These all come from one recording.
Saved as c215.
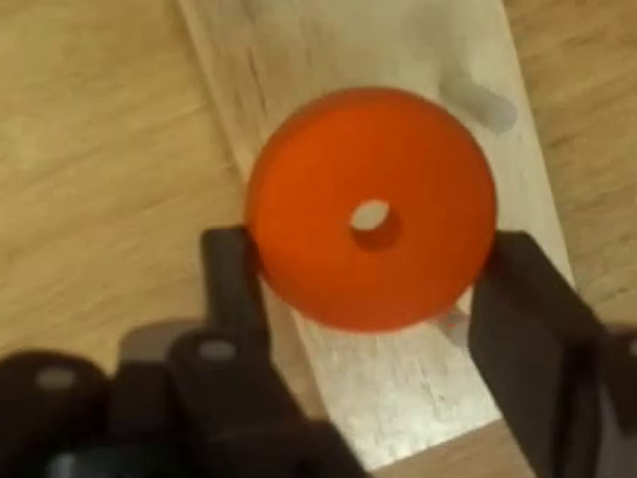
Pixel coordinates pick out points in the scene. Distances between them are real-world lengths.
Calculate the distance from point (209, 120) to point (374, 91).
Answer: 44 millimetres
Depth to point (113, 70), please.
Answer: 191 millimetres
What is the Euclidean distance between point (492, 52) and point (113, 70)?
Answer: 68 millimetres
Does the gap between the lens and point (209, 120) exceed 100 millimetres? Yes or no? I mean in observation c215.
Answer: yes
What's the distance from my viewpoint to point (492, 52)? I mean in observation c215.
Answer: 198 millimetres
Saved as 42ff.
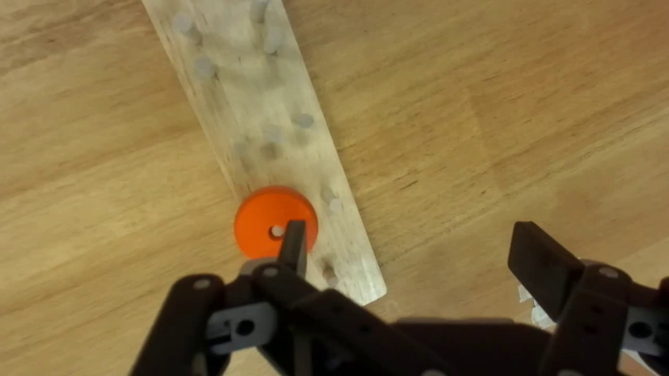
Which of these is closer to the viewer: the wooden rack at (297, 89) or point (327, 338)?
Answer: point (327, 338)
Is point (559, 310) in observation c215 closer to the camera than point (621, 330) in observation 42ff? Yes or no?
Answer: no
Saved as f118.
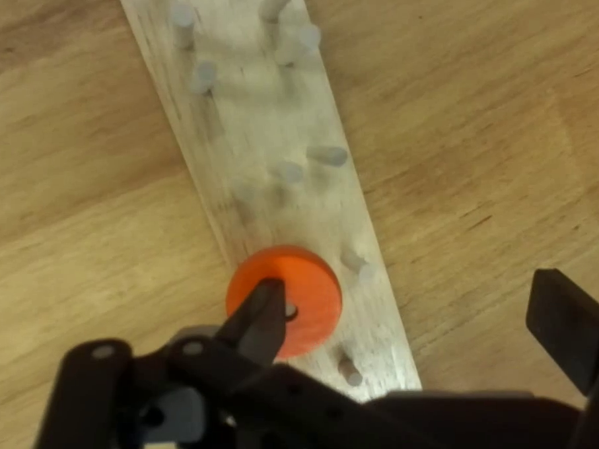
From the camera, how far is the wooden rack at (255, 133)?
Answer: 163 millimetres
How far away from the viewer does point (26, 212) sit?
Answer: 159 millimetres
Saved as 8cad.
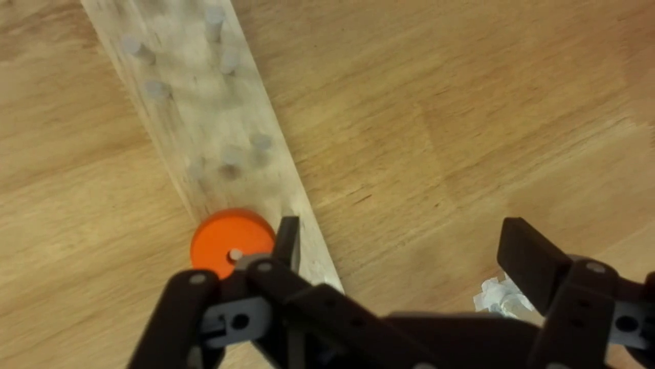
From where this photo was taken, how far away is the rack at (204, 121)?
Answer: 165 millimetres
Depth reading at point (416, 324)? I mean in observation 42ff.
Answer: 96 millimetres
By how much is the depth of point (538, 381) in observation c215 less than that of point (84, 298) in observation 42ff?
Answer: 38 millimetres
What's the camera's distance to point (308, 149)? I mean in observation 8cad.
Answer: 193 millimetres
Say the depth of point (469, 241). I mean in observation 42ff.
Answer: 232 millimetres
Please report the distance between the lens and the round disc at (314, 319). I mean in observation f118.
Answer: 162 millimetres
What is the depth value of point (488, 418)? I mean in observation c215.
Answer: 227 millimetres
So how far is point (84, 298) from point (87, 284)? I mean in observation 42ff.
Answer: 8 millimetres
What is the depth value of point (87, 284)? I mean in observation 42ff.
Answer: 185 millimetres
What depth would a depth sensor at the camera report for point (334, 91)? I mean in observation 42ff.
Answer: 191 millimetres
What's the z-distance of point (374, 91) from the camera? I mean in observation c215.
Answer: 166 millimetres
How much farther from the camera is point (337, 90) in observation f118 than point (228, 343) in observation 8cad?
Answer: 60 millimetres
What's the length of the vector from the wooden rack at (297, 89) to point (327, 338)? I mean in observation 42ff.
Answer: 123 millimetres
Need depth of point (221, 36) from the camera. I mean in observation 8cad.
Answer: 162 millimetres
